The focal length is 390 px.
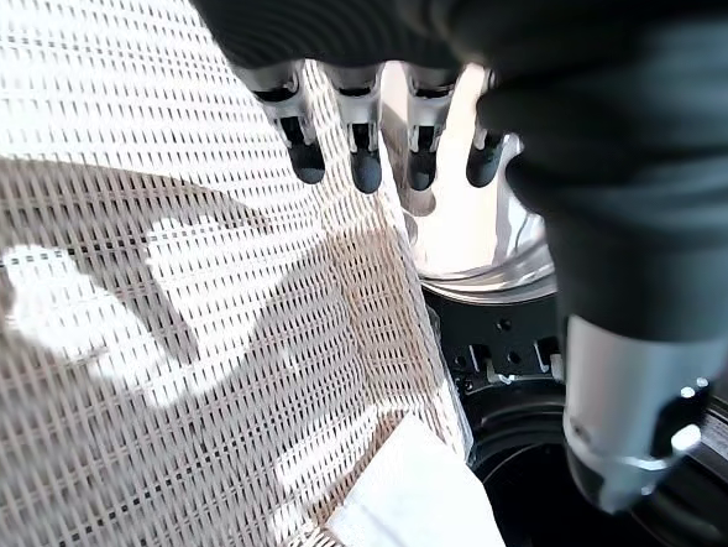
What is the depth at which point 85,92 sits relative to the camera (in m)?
0.221

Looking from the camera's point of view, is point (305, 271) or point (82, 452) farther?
point (305, 271)

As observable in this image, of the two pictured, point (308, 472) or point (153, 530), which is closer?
point (153, 530)

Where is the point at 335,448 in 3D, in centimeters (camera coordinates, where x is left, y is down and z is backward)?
(2.4, 14.7, -31.9)

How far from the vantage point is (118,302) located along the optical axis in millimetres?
222

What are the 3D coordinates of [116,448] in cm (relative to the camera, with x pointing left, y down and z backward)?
(13.6, 9.7, -21.3)

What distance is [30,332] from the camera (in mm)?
192

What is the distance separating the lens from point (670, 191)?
0.049 m

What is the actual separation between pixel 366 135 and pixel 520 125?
110mm

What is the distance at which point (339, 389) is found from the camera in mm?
330

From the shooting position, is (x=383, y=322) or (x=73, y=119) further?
(x=383, y=322)

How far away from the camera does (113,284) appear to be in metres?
0.221

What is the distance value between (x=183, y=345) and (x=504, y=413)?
305 mm

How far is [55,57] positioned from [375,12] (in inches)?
8.99

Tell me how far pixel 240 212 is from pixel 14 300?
0.134 metres

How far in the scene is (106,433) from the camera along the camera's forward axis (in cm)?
21.0

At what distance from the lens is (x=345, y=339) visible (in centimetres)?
34.0

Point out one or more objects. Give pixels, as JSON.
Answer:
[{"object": "basket", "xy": [118, 218]}]
